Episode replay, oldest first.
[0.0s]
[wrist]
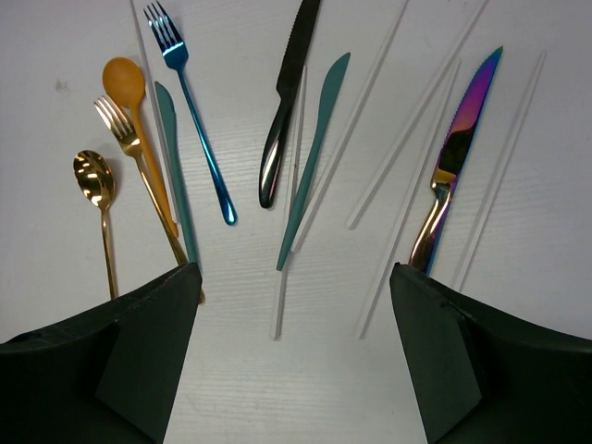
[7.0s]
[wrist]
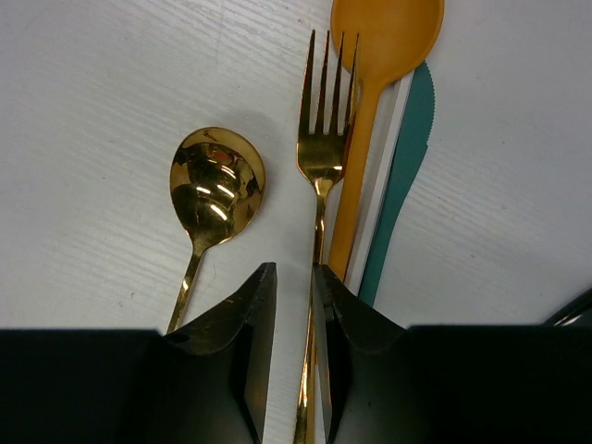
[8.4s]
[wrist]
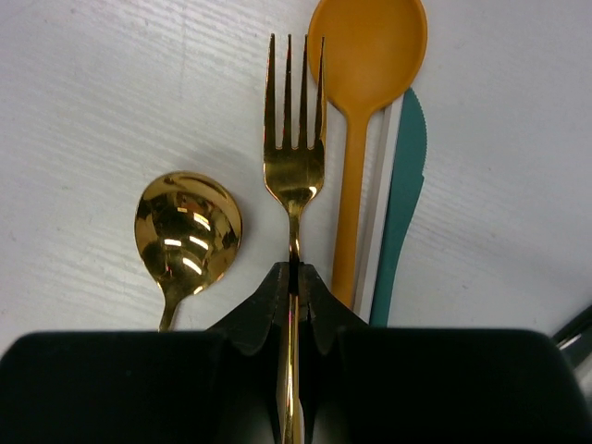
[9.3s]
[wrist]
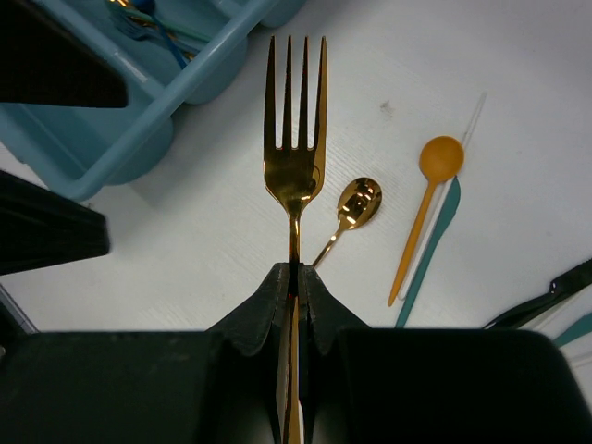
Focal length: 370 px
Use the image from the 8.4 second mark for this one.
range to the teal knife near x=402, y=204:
150 millimetres
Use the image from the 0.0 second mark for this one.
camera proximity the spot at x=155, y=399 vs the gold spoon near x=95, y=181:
the spot at x=155, y=399
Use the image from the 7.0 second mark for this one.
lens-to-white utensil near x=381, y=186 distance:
158 millimetres
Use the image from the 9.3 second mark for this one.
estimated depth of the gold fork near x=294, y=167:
138 millimetres
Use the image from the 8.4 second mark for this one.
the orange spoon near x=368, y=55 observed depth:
124 millimetres
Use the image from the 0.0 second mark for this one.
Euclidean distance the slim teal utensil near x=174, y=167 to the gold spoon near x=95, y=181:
74 millimetres
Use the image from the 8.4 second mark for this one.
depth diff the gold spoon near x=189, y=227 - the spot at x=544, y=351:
90 millimetres
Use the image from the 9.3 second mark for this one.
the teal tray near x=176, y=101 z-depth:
332 millimetres
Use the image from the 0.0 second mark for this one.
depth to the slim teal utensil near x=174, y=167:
330 millimetres
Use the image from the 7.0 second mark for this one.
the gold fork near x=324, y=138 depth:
153 millimetres
